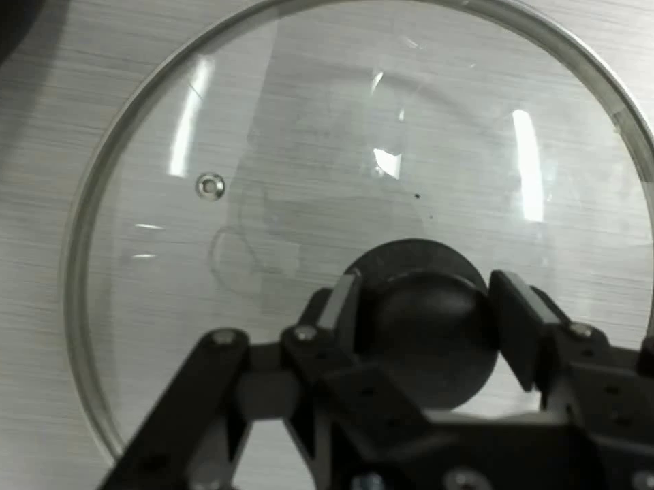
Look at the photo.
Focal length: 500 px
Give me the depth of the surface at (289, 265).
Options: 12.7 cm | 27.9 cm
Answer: 27.9 cm
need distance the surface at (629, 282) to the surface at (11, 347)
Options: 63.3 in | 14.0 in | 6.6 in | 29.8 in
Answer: 14.0 in
